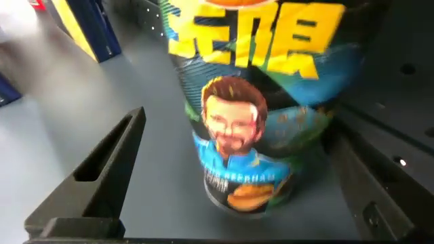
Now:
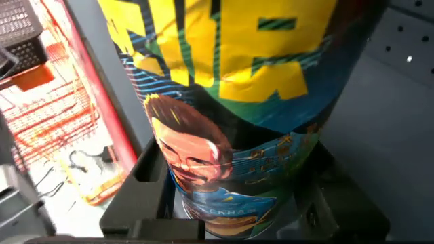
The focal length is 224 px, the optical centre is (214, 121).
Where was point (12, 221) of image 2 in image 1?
out of view
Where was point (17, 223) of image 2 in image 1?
out of view
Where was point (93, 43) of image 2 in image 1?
out of view
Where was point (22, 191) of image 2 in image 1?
out of view
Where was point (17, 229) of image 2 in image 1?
out of view
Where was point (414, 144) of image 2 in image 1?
out of view
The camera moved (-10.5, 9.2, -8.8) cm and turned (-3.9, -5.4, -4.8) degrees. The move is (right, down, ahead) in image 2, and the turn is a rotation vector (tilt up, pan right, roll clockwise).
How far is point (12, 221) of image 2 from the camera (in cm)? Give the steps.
Match in image 1: out of view, so can't triangulate
Depth by eye ≈ 34.1 cm
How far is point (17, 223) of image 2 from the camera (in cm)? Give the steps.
Match in image 1: out of view, so can't triangulate
Depth by eye ≈ 34.3 cm
